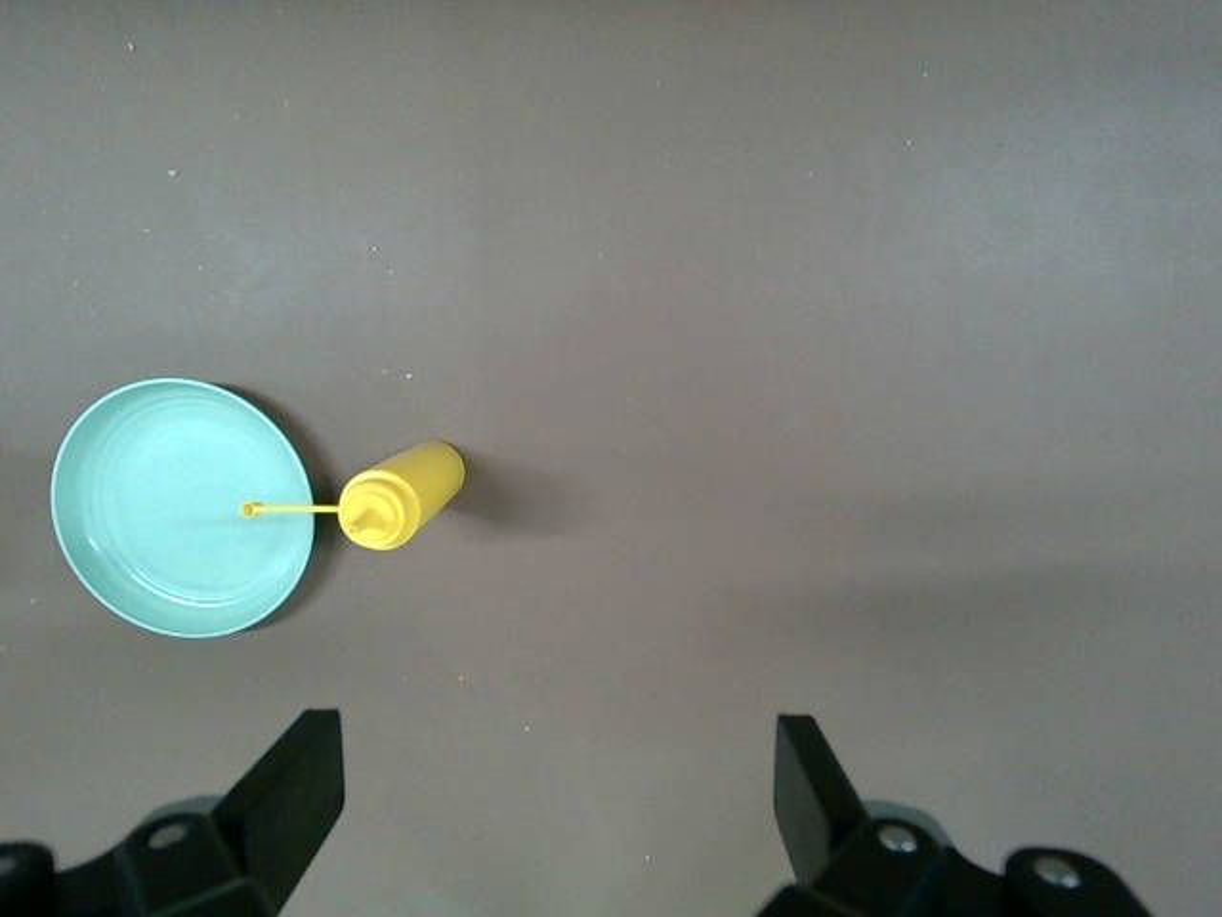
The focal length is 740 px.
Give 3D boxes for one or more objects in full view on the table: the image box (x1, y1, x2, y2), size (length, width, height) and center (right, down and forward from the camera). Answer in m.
1. yellow squeeze bottle: [338, 441, 466, 550], [0.047, 0.044, 0.152], [-0.128, 0.017, 0.491] m
2. turquoise plate: [52, 378, 313, 638], [0.191, 0.190, 0.020], [-0.324, 0.039, 0.565] m

